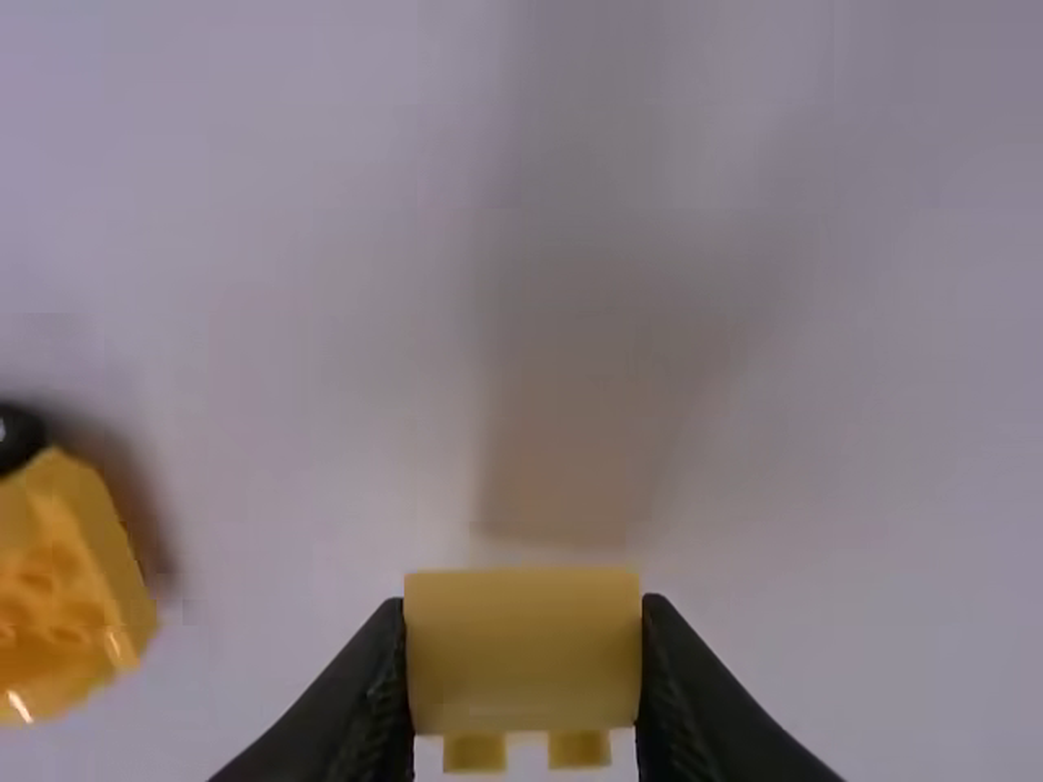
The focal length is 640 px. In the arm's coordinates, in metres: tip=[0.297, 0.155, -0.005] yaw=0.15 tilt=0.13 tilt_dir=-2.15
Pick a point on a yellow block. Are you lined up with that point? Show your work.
Yellow block: at (522, 644)
Where the gripper would land: (528, 632)
Offset right in the picture ≈ 0.000 m
Offset up in the picture ≈ 0.007 m
Picture right, in the arm's axes = (cos(yaw), sin(yaw)) = (cos(0.15), sin(0.15)) = (0.989, 0.149)
Picture up, in the arm's axes = (-sin(yaw), cos(yaw)) = (-0.149, 0.989)
Move = offset right · picture right + offset up · picture up = 0.000 · (0.989, 0.149) + 0.007 · (-0.149, 0.989) = (-0.001, 0.007) m
Goal = tip + move = (0.297, 0.155) + (-0.001, 0.007) = (0.296, 0.162) m
Length of the move = √((-0.001)² + 0.007²) = 0.007 m
Lined up (within 0.02 m)? 0.007 < 0.02, so yes
